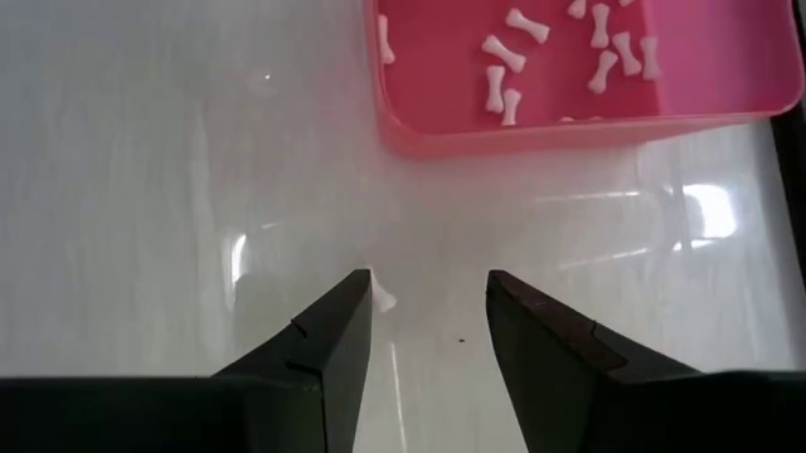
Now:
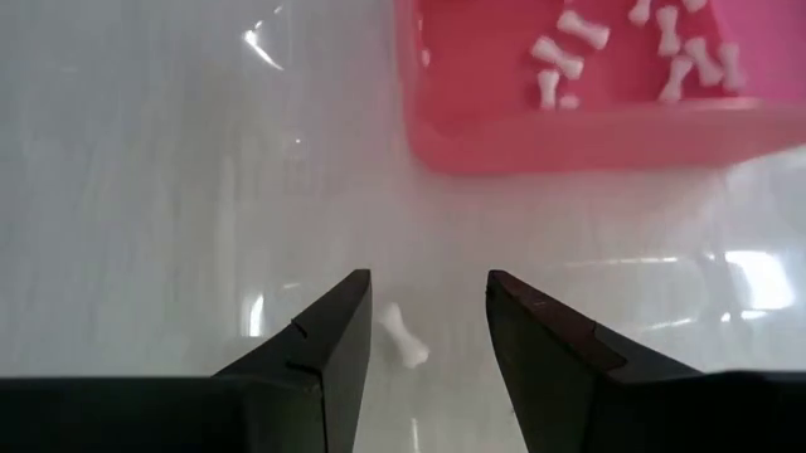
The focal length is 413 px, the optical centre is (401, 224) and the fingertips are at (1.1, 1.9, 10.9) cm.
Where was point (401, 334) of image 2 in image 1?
[377, 291]
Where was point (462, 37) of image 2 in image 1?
[422, 34]
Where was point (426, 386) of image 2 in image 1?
[398, 322]
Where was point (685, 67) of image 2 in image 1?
[611, 60]
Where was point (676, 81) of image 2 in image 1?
[603, 72]
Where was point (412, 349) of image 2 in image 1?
[385, 300]
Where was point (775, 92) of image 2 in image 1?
[688, 92]
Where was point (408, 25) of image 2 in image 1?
[372, 25]
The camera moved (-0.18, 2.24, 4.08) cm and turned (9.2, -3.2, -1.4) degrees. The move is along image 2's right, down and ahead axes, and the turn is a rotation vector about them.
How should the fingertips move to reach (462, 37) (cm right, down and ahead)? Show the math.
Match in image 1: (422, 34)
Lens distortion: small
Corrected for the turn = (422, 34) rotated by (-9.2, 3.2, 1.4) degrees = (447, 110)
Shift in y = 110 - 37 = 73 px
Pixels from centre = 110 - 224 = -114 px
Depth = (focal length * move down - pixels from centre * move ahead) / shift = (413 * 2.24 - (-114) * 4.08) / 73 = (925.12 - (-465.12)) / 73 = 1390.24 / 73 = 19.0 cm
Right of the camera = (x - centre x) * depth / focal length = (462 - 401) * 19.0 / 413 = 2.8 cm
Down from the camera = (y - centre y) * depth / focal length = (37 - 224) * 19.0 / 413 = -8.6 cm
From the fingertips = (right, down, depth) - fingertips = (2.8, -8.6, 19.0) - (1.1, 1.9, 10.9) = (1.7, -10.5, 8.1) cm
Would the fingertips close on that exact spot? no
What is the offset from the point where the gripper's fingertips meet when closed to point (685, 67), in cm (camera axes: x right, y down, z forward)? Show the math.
Match in image 1: (611, 60)
Lens distortion: small
Corrected for the turn = (611, 60) rotated by (-9.2, 3.2, 1.4) degrees = (633, 134)
Shift in y = 134 - 67 = 67 px
Pixels from centre = 134 - 224 = -90 px
Depth = (focal length * move down - pixels from centre * move ahead) / shift = (413 * 2.24 - (-90) * 4.08) / 67 = (925.12 - (-367.2)) / 67 = 1292.32 / 67 = 19.3 cm
Right of the camera ≈ 13.5 cm
Down from the camera ≈ -7.5 cm
From the fingertips = (right, down, depth) - fingertips = (13.5, -7.5, 19.3) - (1.1, 1.9, 10.9) = (12.4, -9.4, 8.4) cm
Would the fingertips close on that exact spot? no
